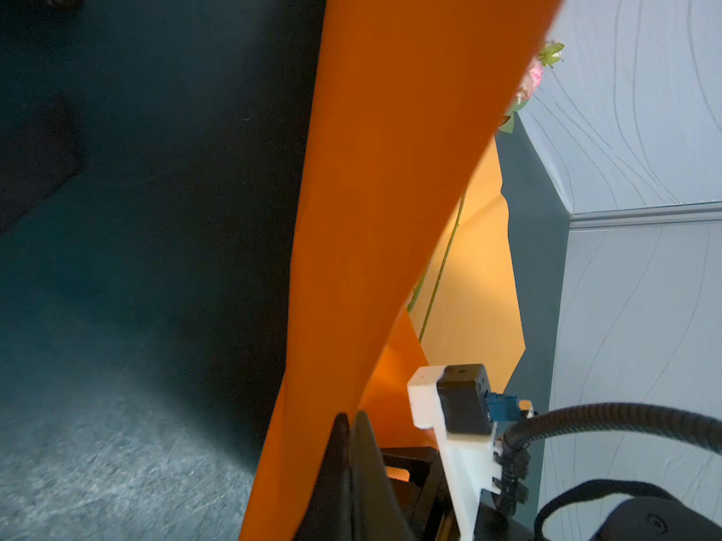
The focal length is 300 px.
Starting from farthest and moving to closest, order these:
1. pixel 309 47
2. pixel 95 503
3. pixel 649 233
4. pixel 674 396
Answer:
pixel 649 233
pixel 674 396
pixel 309 47
pixel 95 503

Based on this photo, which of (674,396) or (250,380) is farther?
(674,396)

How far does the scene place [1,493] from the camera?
13.2 cm

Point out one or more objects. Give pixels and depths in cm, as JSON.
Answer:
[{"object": "stem", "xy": [441, 267], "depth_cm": 36.7}]

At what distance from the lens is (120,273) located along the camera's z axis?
15.7cm

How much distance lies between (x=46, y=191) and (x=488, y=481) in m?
0.270

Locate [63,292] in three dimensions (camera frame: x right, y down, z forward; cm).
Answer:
(-14.6, 1.0, 14.2)

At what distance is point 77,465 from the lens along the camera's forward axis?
14.9cm

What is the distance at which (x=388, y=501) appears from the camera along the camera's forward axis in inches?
2.51

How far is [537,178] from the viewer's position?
594mm

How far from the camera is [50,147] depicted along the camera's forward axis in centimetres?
13.6

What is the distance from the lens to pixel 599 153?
57.5cm

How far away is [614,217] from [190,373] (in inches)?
34.60

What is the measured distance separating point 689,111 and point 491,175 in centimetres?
30.4

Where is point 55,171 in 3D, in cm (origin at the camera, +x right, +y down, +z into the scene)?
(-14.7, -4.4, 13.8)

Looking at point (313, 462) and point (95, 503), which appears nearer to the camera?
point (313, 462)

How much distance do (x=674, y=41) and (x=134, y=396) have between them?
2.126ft

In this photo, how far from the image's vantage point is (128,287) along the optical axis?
160 mm
